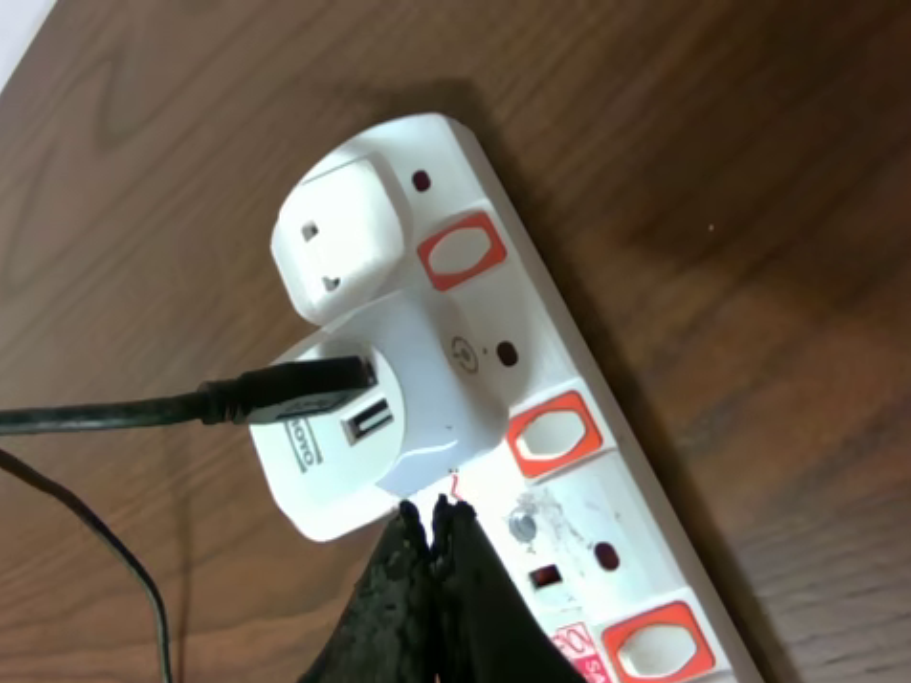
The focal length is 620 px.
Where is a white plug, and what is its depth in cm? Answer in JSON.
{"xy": [372, 450], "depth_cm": 14.2}
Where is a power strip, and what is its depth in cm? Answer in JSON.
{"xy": [563, 490], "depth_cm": 15.3}
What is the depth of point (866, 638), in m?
0.139
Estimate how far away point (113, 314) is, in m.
0.308
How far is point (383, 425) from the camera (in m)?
0.140
